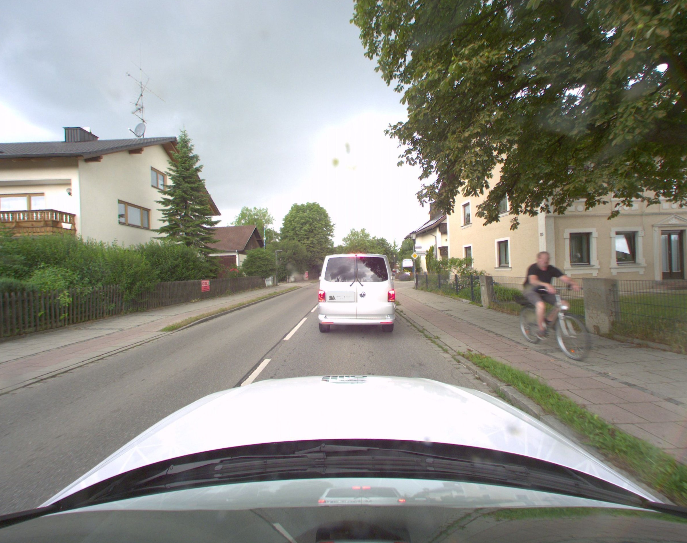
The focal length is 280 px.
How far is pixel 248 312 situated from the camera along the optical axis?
10.7 metres

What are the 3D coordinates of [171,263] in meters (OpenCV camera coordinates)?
(-8.56, -0.39, 13.73)

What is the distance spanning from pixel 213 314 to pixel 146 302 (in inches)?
127

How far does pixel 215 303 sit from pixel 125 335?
6668 mm

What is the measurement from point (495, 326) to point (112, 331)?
986 centimetres

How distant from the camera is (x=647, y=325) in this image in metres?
4.92

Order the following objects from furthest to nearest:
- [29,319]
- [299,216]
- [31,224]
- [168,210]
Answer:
[299,216], [168,210], [31,224], [29,319]

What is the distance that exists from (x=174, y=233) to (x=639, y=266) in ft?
76.7

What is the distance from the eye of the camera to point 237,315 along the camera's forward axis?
32.6ft

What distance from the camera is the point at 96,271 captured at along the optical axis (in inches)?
378

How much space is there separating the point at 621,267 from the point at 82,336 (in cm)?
1883

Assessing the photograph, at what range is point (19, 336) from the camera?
6.38m

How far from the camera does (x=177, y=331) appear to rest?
24.2 feet

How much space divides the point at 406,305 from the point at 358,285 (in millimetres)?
6284

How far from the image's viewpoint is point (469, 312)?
923cm

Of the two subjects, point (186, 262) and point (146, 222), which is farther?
point (146, 222)

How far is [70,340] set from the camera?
6399 millimetres

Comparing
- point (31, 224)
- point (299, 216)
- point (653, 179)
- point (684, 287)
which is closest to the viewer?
point (653, 179)

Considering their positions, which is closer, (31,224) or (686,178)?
(686,178)

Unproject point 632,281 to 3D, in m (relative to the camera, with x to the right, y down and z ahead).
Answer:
(12.18, 0.41, 11.78)

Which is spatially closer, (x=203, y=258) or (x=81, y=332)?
(x=81, y=332)

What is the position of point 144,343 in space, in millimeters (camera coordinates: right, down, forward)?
(-4492, 1599, 6230)

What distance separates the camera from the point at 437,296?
1425 centimetres
